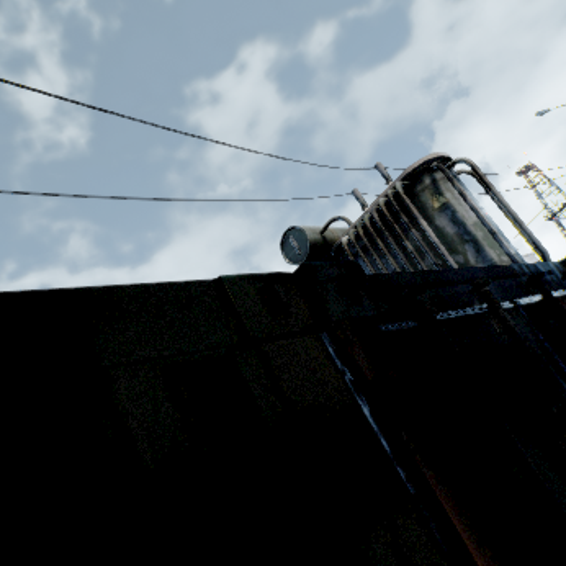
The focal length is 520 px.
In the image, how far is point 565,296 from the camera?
273cm

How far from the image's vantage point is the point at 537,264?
2.85 metres

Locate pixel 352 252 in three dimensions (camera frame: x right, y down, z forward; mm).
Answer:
(1437, -572, 9938)

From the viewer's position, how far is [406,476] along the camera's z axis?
46.8 inches

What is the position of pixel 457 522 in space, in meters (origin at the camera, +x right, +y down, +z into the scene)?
(0.40, 0.53, 1.15)

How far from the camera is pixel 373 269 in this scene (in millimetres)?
8988

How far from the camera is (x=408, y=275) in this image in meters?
1.91

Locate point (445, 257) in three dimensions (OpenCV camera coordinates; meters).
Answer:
(2.59, -0.39, 8.00)

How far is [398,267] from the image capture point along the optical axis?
8.64 meters

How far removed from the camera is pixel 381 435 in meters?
1.23

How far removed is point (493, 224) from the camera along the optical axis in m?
8.61

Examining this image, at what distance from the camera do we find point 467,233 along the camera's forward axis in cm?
840
